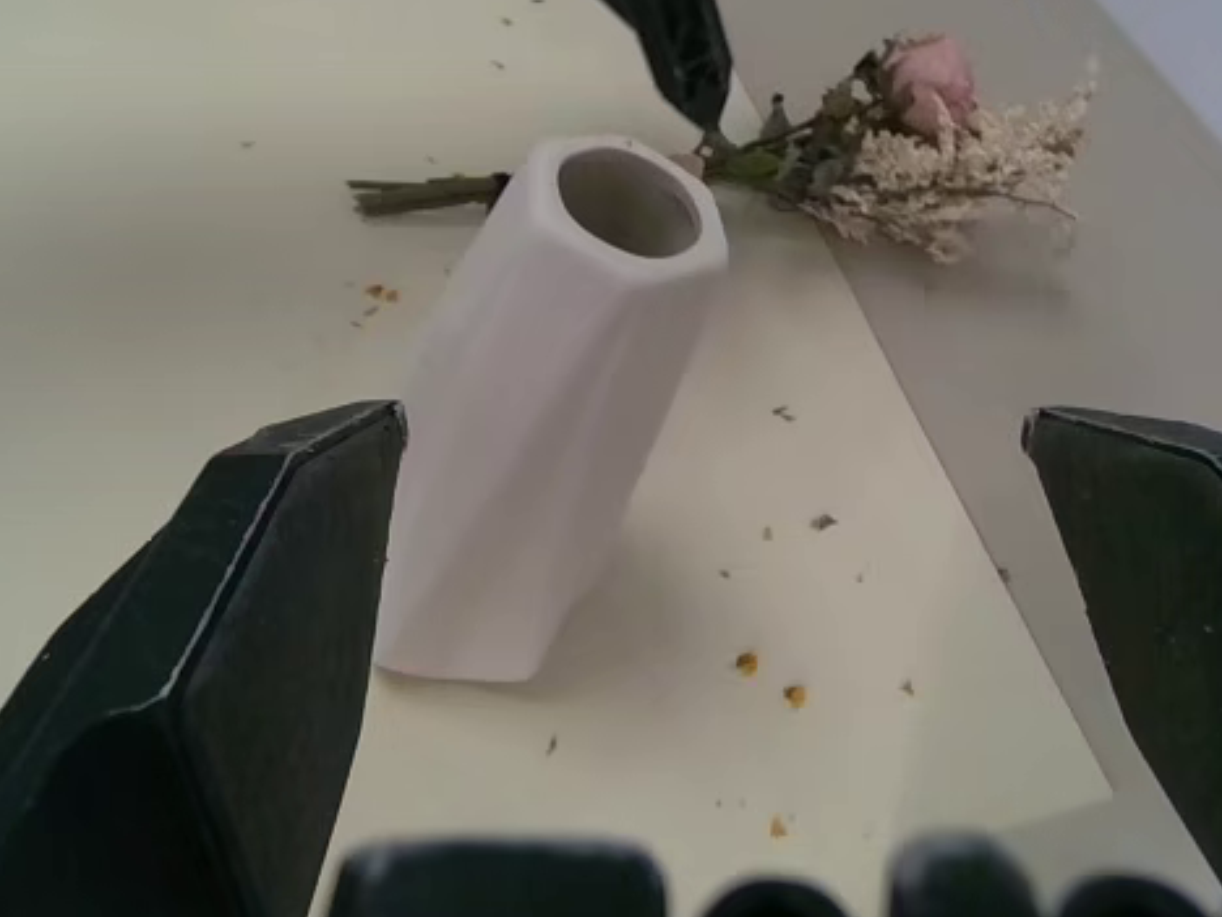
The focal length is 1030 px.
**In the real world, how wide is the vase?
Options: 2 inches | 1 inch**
2 inches

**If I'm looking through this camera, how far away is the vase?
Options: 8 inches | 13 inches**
8 inches

